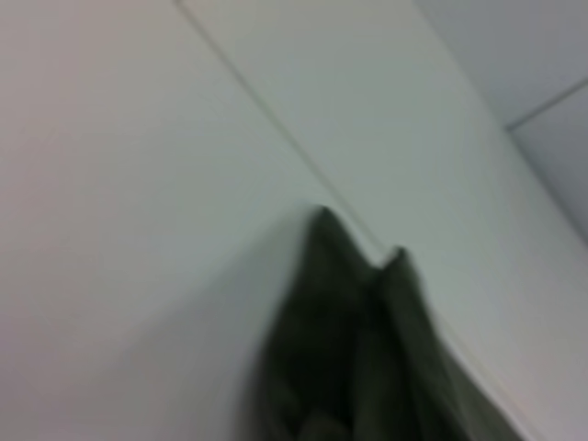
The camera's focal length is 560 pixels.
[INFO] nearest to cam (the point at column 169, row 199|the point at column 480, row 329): the point at column 169, row 199
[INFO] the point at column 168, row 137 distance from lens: 25.2cm
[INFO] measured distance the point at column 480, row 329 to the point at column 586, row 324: 33.4cm
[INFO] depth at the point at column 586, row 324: 67.7cm
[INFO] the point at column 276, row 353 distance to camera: 23.6cm
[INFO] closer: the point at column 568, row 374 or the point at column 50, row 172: the point at column 50, row 172
